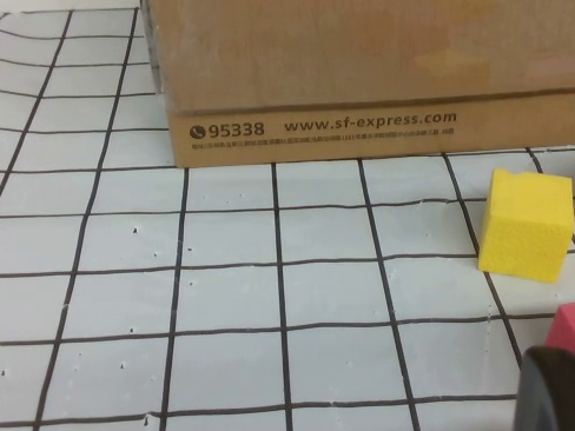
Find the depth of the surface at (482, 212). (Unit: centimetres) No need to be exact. 38 cm
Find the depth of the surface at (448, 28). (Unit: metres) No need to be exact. 0.36 m
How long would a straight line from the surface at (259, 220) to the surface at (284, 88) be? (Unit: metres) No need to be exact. 0.07 m
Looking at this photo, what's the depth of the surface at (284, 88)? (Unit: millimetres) 380 mm
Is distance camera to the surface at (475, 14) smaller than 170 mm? no
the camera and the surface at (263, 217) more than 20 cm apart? yes
